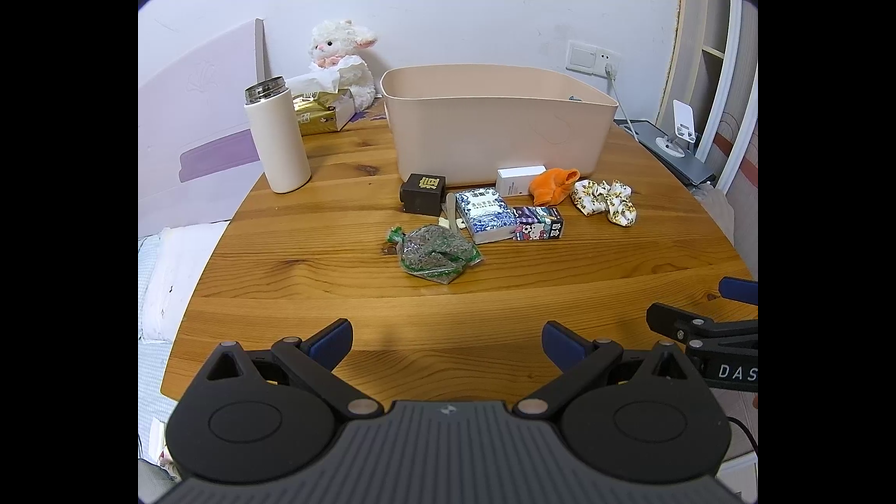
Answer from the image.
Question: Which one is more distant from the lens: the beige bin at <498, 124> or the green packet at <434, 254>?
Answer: beige bin

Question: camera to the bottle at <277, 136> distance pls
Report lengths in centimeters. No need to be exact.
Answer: 28

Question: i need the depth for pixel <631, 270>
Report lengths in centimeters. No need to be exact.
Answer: 25

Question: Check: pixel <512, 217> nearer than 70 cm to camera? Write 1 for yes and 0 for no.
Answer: 1

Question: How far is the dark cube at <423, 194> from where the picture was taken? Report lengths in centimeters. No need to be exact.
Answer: 28

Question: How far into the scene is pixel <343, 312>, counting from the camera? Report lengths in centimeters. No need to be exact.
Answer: 22

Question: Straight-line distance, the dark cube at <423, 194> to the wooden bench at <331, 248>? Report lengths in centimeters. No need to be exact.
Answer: 10

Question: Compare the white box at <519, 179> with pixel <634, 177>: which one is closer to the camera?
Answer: white box at <519, 179>

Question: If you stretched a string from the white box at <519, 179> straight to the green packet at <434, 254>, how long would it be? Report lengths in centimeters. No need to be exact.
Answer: 14

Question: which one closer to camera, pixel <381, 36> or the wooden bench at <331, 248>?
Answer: wooden bench at <331, 248>

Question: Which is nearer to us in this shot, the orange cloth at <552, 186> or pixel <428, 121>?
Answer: pixel <428, 121>

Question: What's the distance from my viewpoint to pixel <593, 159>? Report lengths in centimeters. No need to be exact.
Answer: 32

